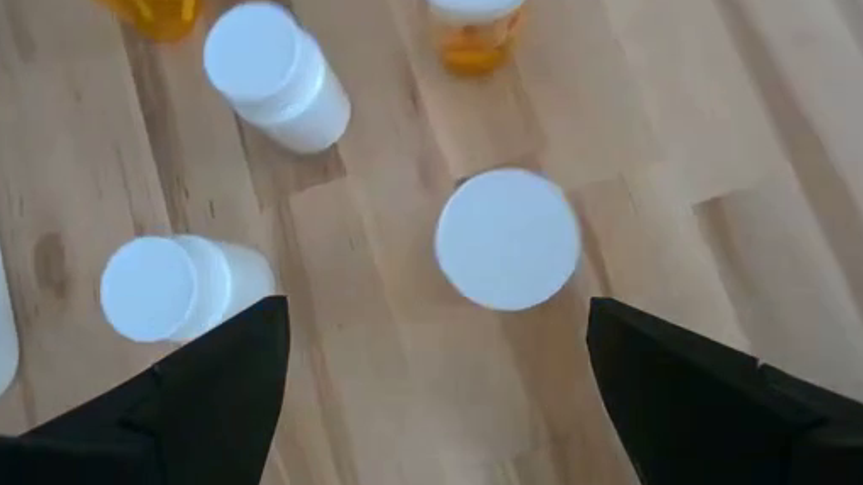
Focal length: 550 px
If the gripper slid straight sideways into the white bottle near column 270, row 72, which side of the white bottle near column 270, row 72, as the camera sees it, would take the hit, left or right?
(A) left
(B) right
(B) right
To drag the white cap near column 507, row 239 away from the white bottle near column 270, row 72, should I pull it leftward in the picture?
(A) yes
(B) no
(B) no
